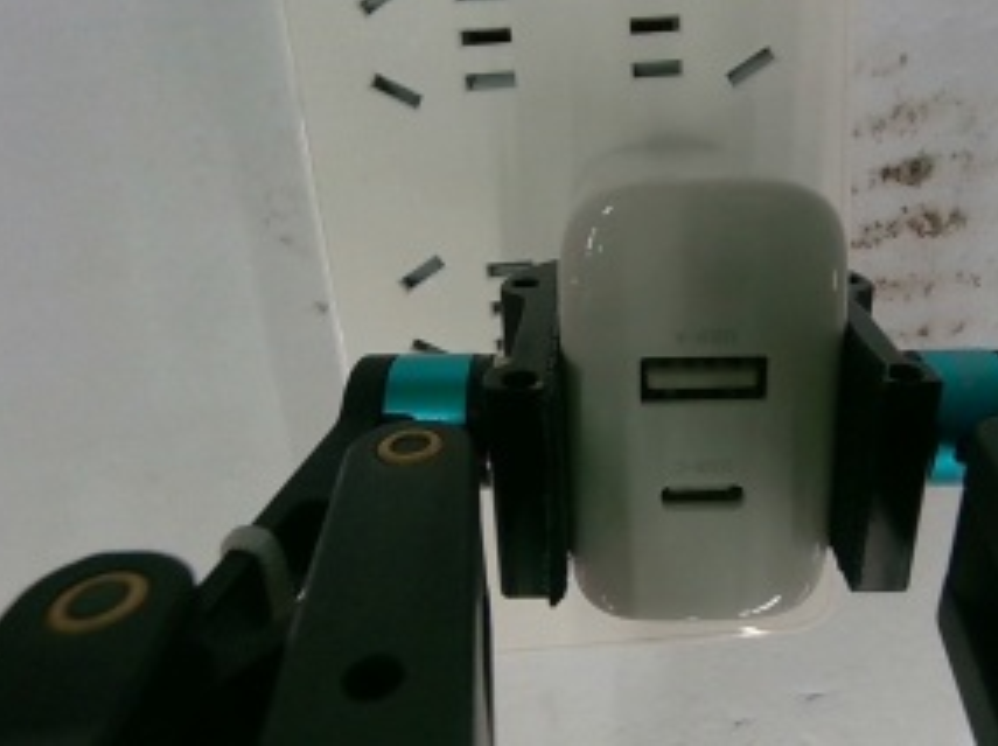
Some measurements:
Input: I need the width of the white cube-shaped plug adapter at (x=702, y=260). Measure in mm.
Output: 32
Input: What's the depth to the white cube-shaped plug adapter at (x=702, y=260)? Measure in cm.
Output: 8.6
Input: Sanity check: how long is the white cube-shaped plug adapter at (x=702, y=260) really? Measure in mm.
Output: 54
